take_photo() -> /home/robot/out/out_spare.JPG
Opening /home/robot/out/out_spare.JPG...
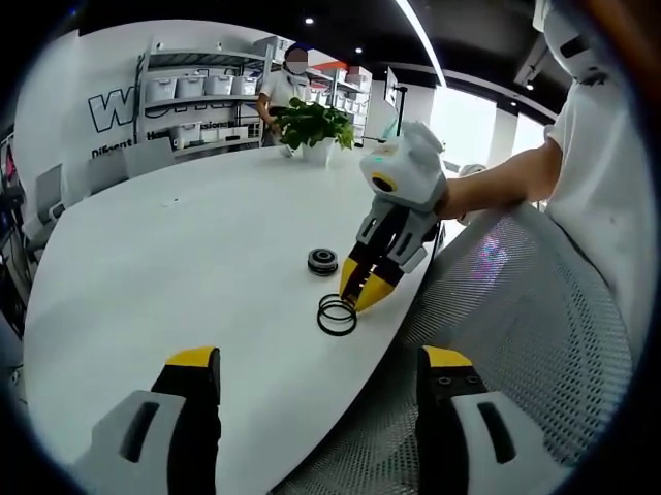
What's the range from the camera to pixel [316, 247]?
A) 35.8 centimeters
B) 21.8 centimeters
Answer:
A
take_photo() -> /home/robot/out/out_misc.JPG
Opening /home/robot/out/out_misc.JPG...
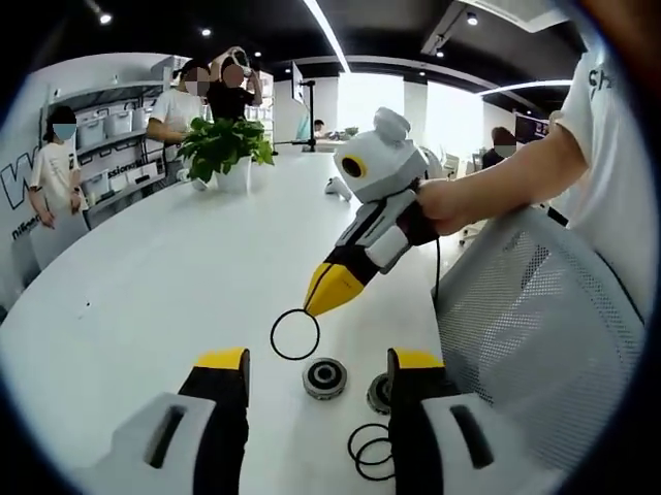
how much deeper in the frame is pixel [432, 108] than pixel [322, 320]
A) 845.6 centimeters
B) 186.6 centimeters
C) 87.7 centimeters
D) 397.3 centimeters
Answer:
D
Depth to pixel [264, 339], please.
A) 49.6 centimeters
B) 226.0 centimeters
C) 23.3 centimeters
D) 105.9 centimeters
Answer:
C
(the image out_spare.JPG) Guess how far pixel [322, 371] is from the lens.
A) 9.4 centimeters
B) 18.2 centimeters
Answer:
B
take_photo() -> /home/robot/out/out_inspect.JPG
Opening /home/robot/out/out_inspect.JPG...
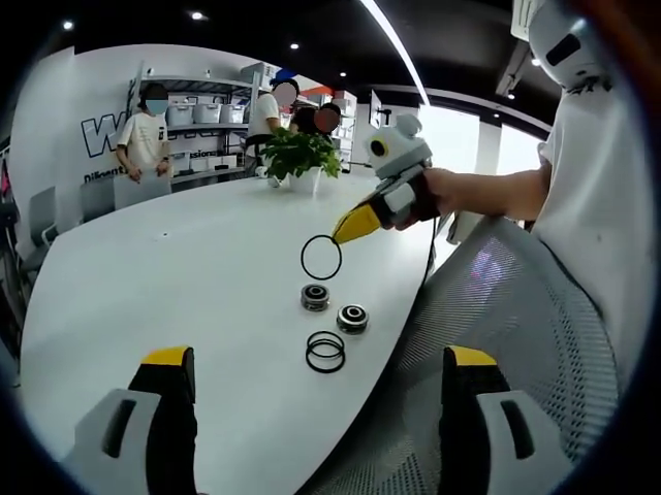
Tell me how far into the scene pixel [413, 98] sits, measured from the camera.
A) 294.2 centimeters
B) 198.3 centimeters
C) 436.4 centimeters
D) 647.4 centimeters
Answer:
C
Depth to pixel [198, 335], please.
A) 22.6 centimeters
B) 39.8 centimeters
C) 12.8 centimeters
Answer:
A
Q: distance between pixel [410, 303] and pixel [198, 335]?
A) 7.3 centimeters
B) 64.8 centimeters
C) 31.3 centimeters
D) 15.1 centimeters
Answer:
C
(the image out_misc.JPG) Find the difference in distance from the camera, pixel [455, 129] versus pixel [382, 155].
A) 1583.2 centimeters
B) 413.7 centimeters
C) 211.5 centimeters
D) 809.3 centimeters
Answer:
B
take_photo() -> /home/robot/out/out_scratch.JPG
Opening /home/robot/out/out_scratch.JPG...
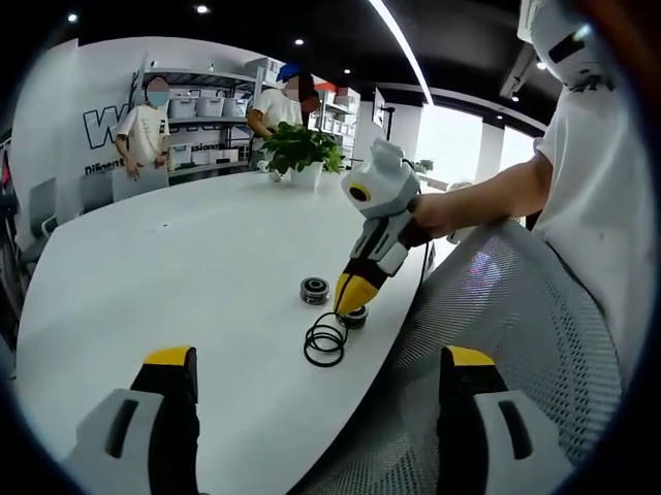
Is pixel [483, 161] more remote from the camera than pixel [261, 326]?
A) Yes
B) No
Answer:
A
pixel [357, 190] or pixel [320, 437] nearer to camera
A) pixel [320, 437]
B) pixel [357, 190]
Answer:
A
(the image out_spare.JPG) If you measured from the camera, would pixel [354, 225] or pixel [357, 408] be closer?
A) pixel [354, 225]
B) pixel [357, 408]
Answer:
B
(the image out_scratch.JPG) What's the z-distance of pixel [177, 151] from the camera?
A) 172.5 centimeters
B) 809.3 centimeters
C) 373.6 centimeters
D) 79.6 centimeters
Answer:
A
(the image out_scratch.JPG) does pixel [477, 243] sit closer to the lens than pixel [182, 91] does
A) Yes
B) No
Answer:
A
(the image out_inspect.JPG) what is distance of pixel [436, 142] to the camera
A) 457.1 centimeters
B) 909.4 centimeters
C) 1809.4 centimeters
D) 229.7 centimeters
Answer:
A
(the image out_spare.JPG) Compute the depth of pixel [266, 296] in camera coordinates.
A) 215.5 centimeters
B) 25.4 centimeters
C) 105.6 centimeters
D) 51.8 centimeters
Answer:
B
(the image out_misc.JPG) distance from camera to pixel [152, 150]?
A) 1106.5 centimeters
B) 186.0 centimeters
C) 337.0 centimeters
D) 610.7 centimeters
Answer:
B
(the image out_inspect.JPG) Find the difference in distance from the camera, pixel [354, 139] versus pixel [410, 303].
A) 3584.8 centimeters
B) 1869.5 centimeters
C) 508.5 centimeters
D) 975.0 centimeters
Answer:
C
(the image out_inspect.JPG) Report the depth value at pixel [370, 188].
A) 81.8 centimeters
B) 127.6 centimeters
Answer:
B
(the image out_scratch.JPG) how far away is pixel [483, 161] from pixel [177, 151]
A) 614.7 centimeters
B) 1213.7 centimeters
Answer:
A
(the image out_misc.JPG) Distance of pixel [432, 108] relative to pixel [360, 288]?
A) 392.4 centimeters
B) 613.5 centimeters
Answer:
B
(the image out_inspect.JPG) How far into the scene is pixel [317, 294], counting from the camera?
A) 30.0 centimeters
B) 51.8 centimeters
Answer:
A
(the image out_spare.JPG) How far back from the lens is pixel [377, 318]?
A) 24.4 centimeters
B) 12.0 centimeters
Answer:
A
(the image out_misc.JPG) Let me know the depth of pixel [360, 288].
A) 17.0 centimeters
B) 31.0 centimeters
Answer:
A
